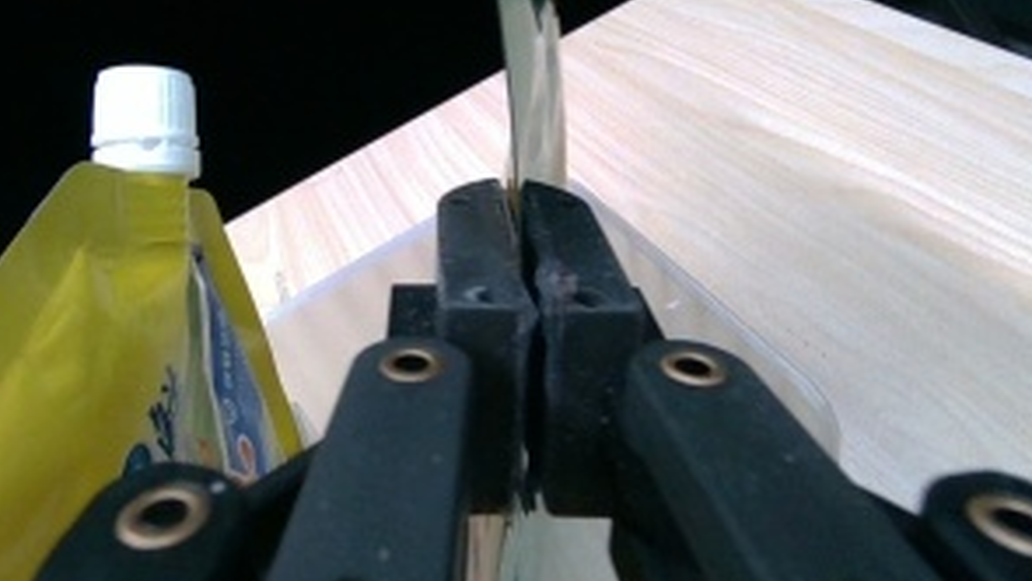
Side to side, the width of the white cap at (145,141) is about twenty millimetres.
